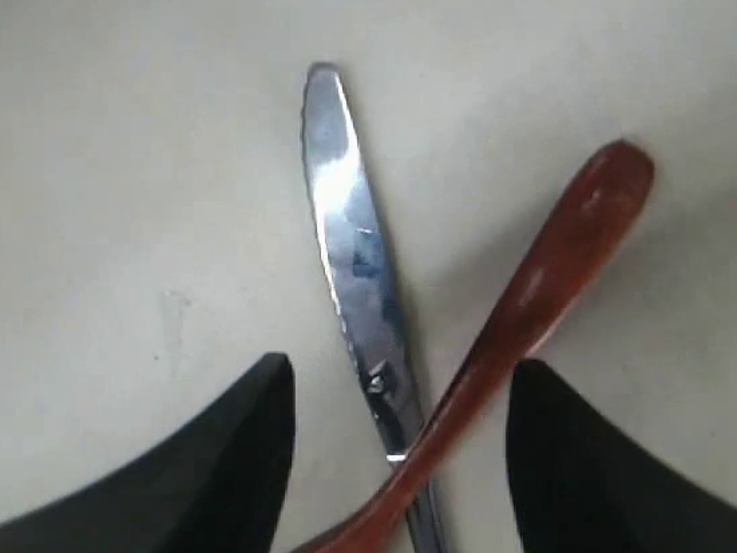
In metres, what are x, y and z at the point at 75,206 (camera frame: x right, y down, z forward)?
(-0.078, -0.019, 0.178)

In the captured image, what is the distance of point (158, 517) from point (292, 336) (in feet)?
0.339

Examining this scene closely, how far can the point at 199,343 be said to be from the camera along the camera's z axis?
177 mm

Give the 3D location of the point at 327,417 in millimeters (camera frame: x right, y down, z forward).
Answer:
(-11, 36, 173)

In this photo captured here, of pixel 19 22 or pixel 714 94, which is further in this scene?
pixel 19 22

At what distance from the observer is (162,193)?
170 millimetres

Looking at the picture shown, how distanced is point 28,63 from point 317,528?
143 millimetres

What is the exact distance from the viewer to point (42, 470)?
20.1cm

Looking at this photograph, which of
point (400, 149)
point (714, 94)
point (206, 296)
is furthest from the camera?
point (206, 296)

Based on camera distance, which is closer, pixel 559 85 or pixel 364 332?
pixel 559 85

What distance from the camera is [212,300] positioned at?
0.173 meters

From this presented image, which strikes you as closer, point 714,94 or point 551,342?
point 714,94

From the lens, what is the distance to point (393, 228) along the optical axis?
156 millimetres

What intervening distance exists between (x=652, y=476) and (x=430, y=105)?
3.68 inches

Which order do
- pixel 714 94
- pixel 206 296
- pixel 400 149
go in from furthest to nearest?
pixel 206 296 → pixel 400 149 → pixel 714 94

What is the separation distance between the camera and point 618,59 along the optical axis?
0.134 meters

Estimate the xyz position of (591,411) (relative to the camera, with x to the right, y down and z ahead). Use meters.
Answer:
(0.033, 0.020, 0.097)

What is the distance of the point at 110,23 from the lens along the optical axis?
0.163 metres

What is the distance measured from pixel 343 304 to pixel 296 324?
0.051 ft

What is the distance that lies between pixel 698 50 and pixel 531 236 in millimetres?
50

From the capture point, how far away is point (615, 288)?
14.6cm

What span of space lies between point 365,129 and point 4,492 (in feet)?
0.513

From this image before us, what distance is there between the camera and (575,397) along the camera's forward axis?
0.102m
